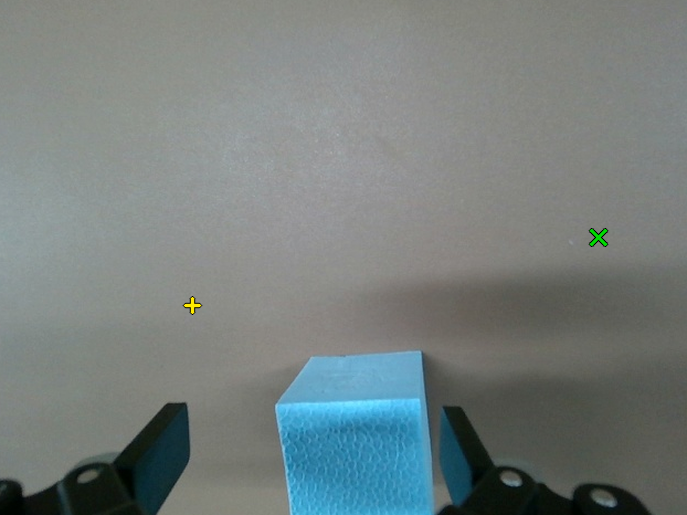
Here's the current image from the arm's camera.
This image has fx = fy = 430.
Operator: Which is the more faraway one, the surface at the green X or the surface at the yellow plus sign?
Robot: the surface at the yellow plus sign
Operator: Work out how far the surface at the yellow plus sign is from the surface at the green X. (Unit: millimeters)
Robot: 213mm
